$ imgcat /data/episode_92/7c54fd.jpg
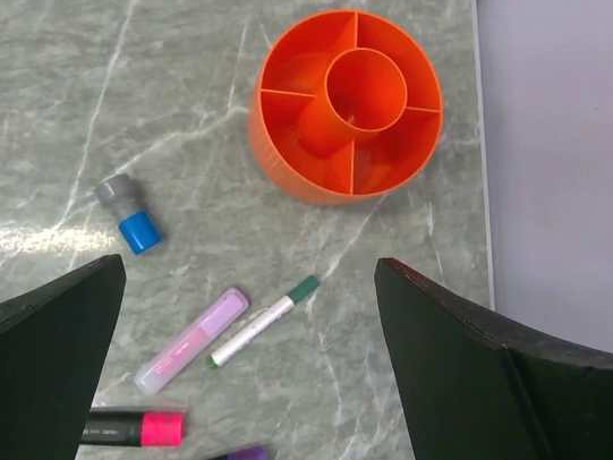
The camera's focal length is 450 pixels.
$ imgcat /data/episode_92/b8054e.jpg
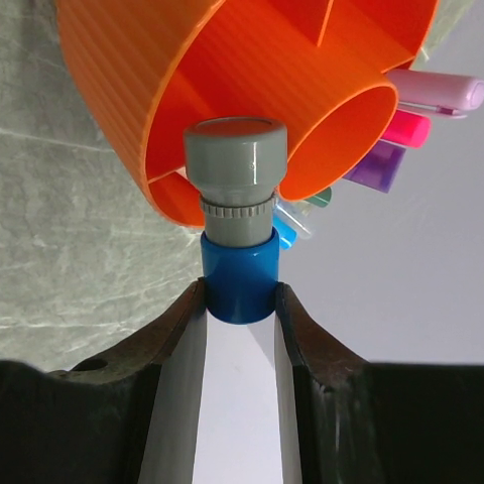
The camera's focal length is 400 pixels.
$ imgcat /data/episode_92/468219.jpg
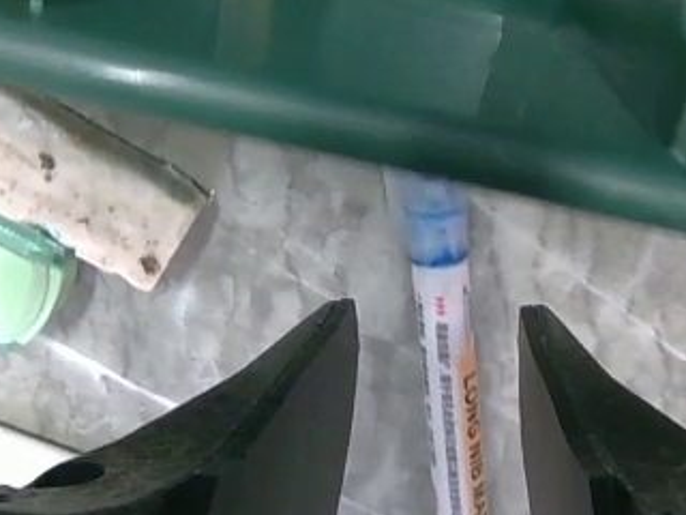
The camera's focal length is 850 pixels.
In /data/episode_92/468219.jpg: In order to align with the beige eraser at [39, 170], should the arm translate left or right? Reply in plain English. left
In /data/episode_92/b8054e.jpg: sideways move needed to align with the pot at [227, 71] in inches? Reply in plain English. 0.2 inches left or so.
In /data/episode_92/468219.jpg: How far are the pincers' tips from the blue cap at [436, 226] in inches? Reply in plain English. Approximately 0.8 inches.
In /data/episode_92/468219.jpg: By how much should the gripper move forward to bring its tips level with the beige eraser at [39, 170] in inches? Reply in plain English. 0.7 inches.
